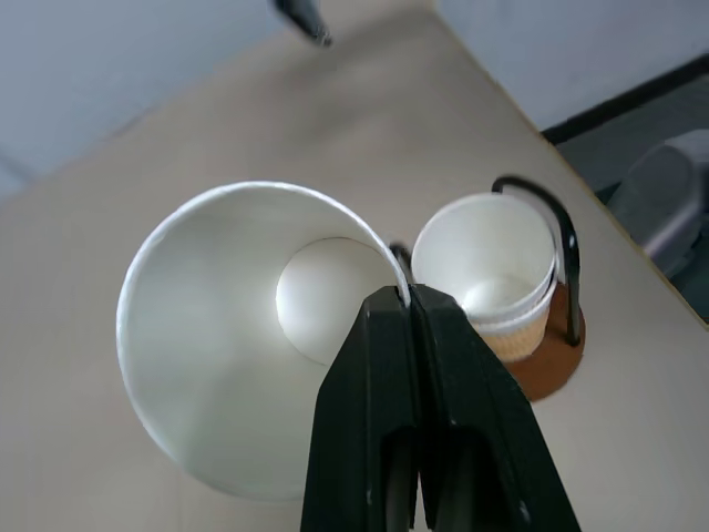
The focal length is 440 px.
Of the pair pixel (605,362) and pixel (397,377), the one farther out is pixel (605,362).
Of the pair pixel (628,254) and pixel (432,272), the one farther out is pixel (628,254).
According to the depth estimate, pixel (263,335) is 5.9 in from the camera.
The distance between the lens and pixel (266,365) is 5.6 in.
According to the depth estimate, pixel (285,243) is 5.6 in from the camera.
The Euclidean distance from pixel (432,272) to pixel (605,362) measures 5.2 in.
